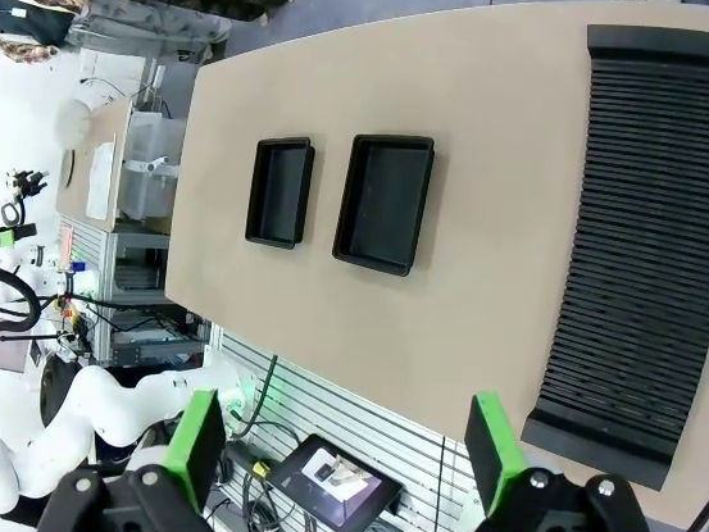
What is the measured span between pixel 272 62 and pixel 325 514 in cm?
88.1

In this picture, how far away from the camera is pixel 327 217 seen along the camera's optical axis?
746 mm

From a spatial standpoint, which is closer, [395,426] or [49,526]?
[49,526]

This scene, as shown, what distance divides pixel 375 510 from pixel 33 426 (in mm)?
3075

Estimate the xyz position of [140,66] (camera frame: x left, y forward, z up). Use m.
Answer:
(1.725, 3.212, 1.641)

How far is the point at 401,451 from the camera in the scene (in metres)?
0.798

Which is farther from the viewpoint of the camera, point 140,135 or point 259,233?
point 140,135

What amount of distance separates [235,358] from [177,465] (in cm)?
108.6

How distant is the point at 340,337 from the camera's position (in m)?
0.719

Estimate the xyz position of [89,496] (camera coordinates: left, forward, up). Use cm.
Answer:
(5.7, 7.8, -4.9)

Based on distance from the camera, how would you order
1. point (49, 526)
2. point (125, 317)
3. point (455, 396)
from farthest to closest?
point (125, 317)
point (455, 396)
point (49, 526)

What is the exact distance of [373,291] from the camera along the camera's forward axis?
680 mm

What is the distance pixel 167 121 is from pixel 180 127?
83 millimetres

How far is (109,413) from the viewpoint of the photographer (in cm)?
81.1

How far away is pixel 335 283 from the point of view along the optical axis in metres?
0.731

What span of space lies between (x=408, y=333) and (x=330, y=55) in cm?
49.5

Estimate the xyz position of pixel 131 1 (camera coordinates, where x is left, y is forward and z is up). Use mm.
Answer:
(1213, 2028, 1470)

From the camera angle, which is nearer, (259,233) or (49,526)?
(49,526)

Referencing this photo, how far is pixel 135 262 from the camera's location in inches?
99.48

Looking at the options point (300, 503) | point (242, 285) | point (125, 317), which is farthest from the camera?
point (125, 317)

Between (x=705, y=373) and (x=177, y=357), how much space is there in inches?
99.65

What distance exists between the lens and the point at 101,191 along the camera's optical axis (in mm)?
1838

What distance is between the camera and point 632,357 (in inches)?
16.65
